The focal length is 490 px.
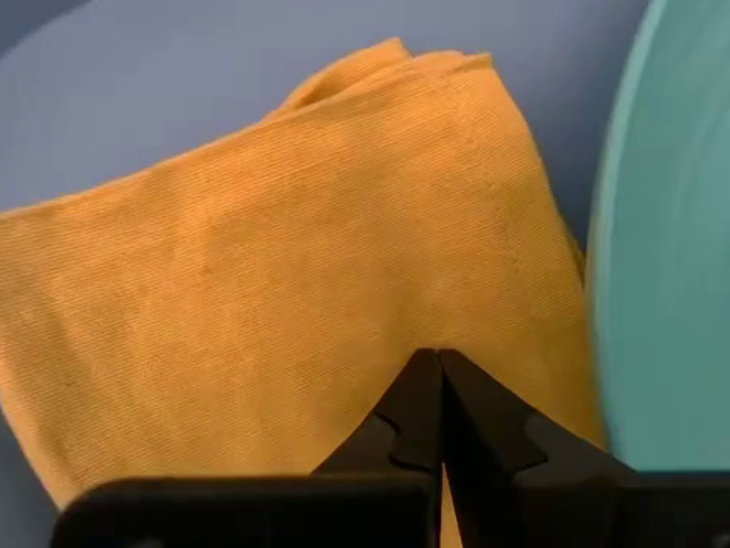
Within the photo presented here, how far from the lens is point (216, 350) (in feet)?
0.34

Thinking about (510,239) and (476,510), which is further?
(510,239)

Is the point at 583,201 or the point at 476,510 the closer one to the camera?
the point at 476,510

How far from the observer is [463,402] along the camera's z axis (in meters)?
0.08

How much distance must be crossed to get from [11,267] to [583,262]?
0.391ft

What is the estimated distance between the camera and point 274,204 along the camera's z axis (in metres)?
0.10

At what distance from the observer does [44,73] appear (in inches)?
4.44

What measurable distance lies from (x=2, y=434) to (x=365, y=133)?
0.338 ft

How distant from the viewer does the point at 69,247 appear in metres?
0.10

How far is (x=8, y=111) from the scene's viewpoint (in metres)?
0.11

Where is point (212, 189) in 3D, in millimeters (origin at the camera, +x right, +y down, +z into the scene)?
(-31, -17, 102)

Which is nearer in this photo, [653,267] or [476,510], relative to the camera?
[476,510]

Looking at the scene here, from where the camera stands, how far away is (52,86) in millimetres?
113

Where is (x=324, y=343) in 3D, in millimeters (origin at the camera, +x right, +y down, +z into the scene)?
(-8, 14, 103)

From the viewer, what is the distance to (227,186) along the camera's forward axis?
0.10m

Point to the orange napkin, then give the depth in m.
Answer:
(247,289), 0.103 m

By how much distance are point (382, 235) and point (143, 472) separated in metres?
0.07

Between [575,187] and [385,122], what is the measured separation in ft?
0.15
